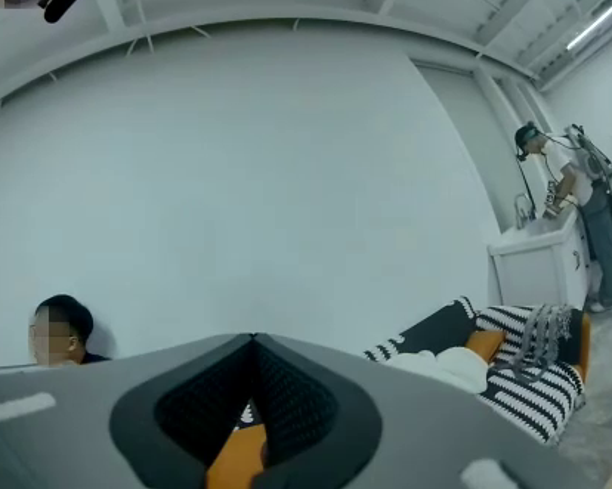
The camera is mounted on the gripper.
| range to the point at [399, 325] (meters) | 1.05 |
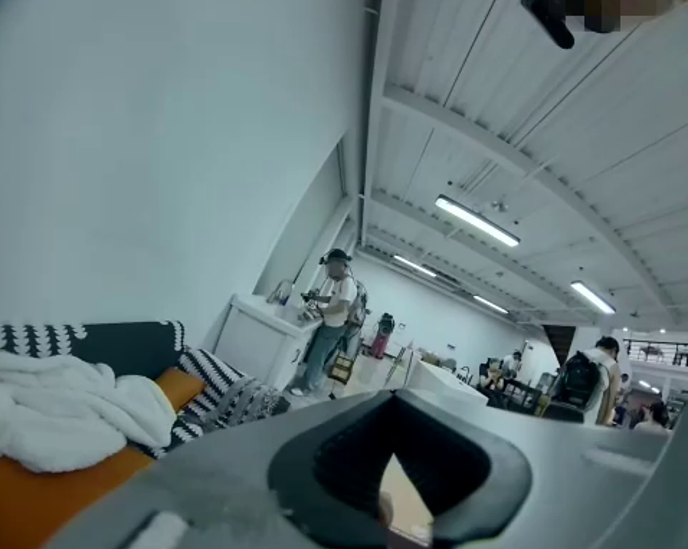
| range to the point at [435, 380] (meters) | 2.67 |
